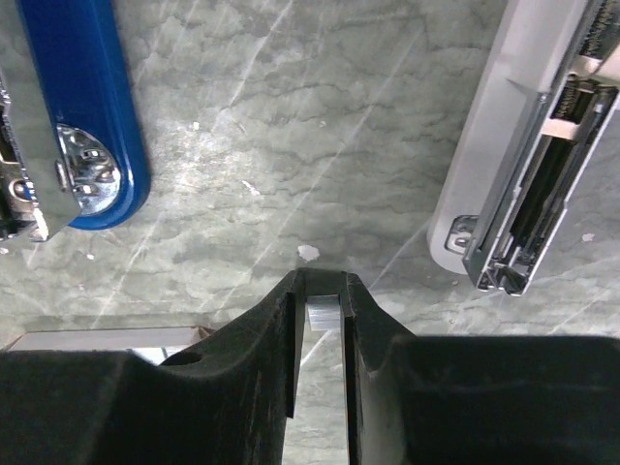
**Question:** How far apart, point to point, are point (65, 208) and the slim bright-blue stapler located at (85, 97)?
**Answer:** 0.030 m

**Question:** Tell me the distance from the camera to point (211, 131).
**Answer:** 0.127 m

**Question:** What distance separates the pale grey bar-shaped stapler located at (521, 155) from the camera?
**Answer:** 0.101 m

**Question:** Relative to the camera, is point (273, 207) farther off than the slim bright-blue stapler located at (85, 97)? Return a boolean.
**Answer:** True

**Question:** Can you measure the pale grey bar-shaped stapler located at (521, 155) to point (211, 131)?
**Answer:** 0.087 m

**Question:** Compute the depth of point (319, 307) in camera coordinates.
**Answer:** 0.152 m

**Question:** How long would a straight line from point (319, 307) to point (445, 321) be?
**Answer:** 0.051 m

